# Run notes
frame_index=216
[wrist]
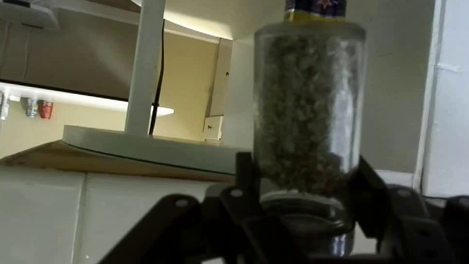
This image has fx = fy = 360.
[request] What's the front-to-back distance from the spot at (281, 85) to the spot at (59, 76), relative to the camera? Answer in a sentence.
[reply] The distance from the camera to the spot at (59, 76) minus the distance to the spot at (281, 85) comes out to 226.1 cm.
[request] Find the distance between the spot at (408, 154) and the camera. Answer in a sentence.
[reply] The depth at the spot at (408, 154) is 31.1 cm.
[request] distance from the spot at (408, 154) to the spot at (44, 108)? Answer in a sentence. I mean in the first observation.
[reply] The spot at (408, 154) and the spot at (44, 108) are 245.2 cm apart.
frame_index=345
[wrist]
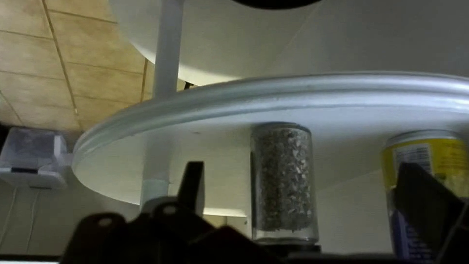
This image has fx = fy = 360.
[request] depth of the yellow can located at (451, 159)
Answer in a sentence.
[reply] The camera sees the yellow can located at (451, 159) at a depth of 24.3 cm.
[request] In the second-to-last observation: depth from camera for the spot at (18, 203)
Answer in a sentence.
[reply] The camera's distance to the spot at (18, 203) comes out to 19.4 cm.
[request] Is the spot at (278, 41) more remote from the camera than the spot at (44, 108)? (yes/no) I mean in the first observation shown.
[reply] no
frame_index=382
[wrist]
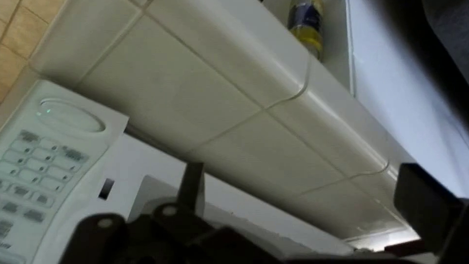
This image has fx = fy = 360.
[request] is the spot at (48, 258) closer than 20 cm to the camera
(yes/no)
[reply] no
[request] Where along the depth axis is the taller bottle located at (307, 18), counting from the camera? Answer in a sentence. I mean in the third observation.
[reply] Looking through the camera, the taller bottle located at (307, 18) is about 55.9 cm away.
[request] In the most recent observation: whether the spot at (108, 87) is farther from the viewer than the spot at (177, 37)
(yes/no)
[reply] yes
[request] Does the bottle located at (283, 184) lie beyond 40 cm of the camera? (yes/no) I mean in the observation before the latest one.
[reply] no
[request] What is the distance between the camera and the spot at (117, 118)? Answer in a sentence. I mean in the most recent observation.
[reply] The distance from the camera to the spot at (117, 118) is 39.1 cm.
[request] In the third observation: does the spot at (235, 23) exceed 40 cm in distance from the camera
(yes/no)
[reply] no
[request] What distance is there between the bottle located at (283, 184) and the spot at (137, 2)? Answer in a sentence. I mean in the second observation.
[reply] Going straight from the bottle located at (283, 184) to the spot at (137, 2) covers 35.2 cm.
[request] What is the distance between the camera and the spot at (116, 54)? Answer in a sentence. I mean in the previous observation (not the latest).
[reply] The spot at (116, 54) appears at a camera distance of 136.0 cm.
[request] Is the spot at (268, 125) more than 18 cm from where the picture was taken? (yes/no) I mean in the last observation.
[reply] yes
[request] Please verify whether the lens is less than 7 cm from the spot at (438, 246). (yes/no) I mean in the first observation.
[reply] no
